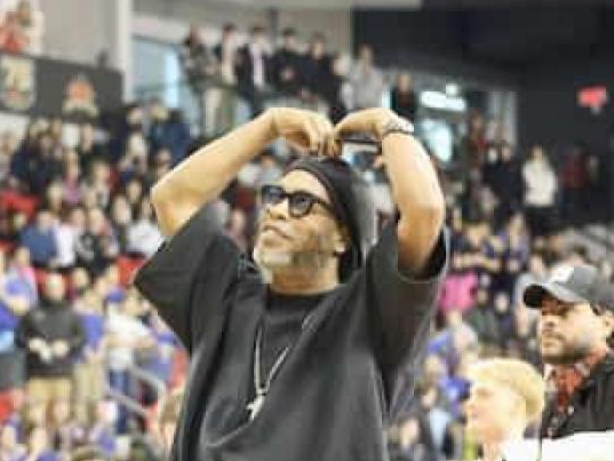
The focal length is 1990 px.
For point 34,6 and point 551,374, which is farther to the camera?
point 34,6

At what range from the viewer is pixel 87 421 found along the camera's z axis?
1407 cm

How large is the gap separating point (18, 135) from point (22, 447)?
262 inches

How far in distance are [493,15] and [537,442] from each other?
84.9 ft

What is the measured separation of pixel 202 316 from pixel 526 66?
88.3 ft

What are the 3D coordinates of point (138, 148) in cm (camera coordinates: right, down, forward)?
(-165, -81, 1948)

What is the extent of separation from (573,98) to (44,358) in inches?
687

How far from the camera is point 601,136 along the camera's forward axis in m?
29.5

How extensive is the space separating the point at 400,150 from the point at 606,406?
1254 millimetres

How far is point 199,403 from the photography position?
4101 mm

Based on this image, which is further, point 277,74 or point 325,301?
point 277,74

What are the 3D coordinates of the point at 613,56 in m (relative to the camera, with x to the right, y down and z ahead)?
(4.59, -2.60, 29.86)

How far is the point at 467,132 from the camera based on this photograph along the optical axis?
2323 centimetres

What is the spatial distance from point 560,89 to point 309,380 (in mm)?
26668

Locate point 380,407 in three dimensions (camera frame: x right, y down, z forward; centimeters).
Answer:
(15, 36, 399)

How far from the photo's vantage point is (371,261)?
4007 millimetres

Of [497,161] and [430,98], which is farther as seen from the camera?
[497,161]

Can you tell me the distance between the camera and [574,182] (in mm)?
25947

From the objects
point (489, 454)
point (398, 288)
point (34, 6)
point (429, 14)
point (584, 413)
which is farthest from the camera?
point (429, 14)

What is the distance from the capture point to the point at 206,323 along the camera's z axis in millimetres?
4211

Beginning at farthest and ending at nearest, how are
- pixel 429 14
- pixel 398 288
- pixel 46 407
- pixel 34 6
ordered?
1. pixel 429 14
2. pixel 34 6
3. pixel 46 407
4. pixel 398 288

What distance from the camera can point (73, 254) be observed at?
53.3 feet

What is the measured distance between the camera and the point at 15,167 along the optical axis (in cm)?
1750
